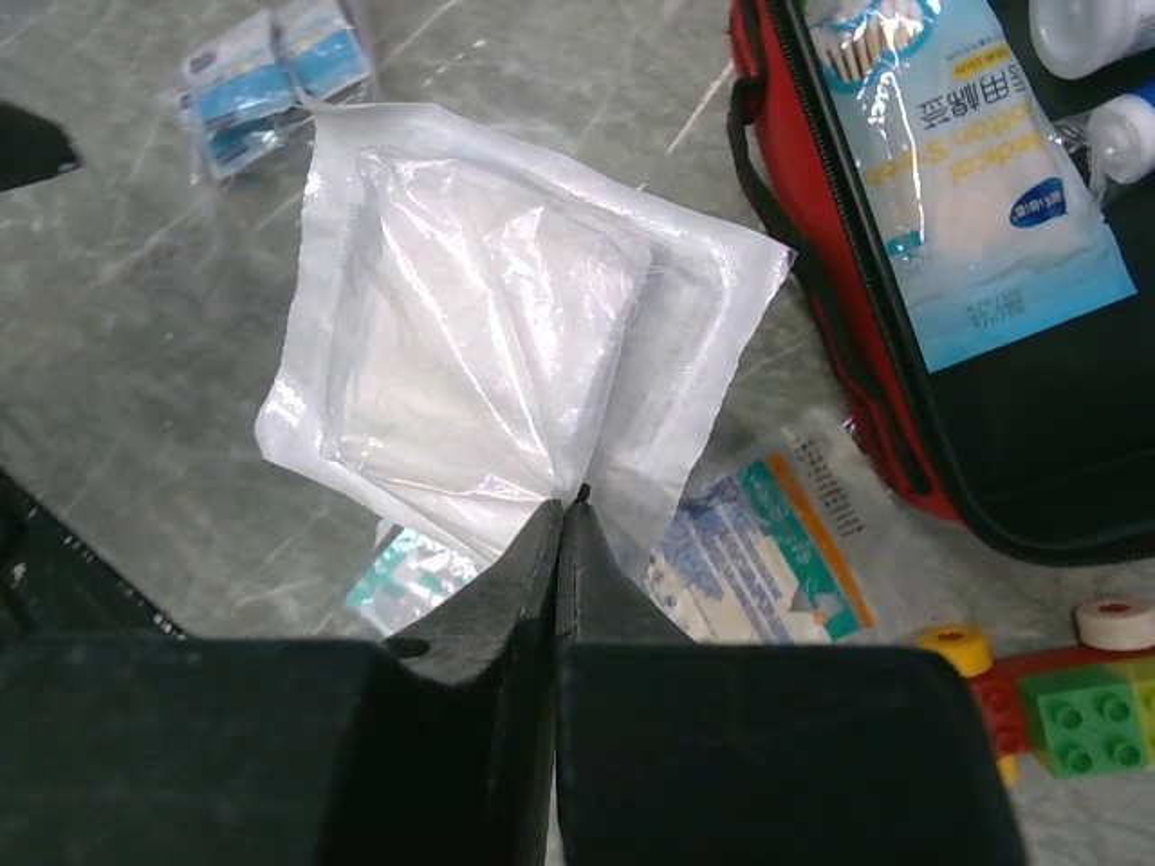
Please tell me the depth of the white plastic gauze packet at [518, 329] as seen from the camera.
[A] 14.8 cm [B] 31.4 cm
A
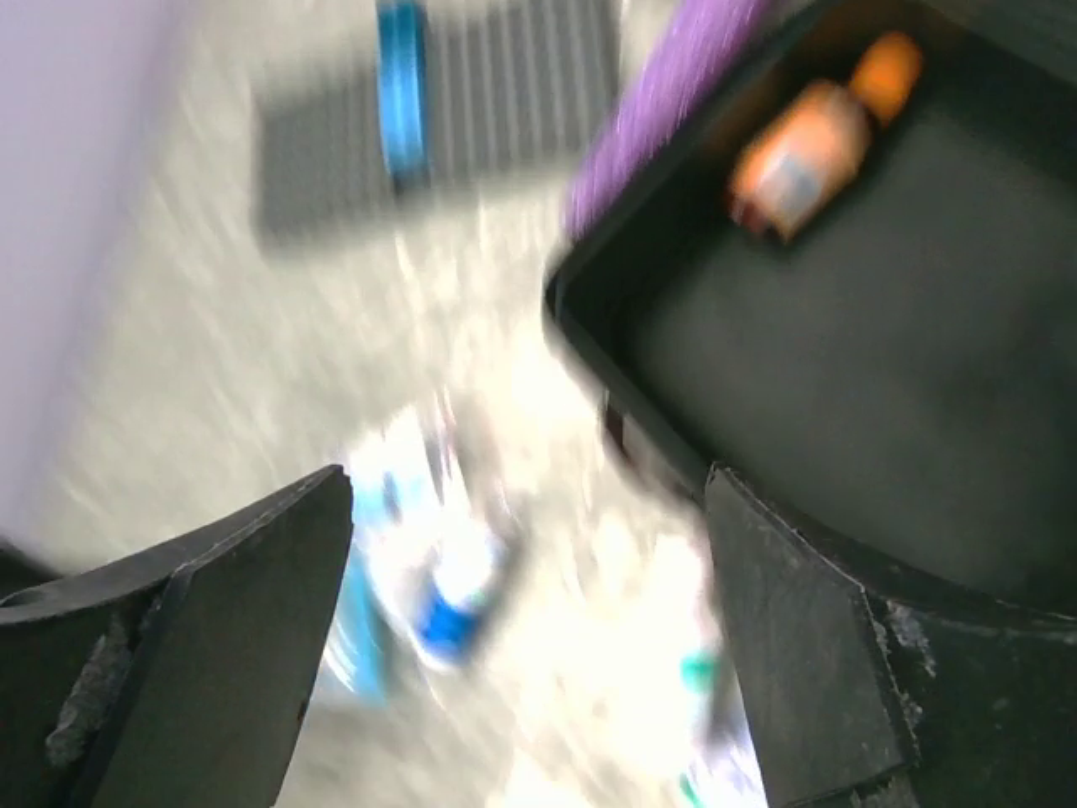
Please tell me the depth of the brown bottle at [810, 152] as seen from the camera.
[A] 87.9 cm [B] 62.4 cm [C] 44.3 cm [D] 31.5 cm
D
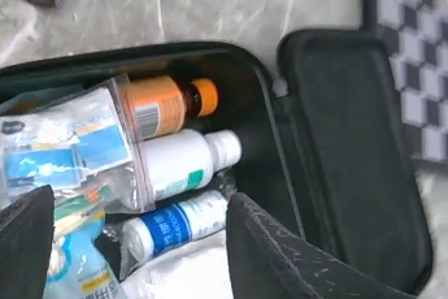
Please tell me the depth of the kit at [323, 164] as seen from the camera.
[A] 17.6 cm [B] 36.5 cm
B
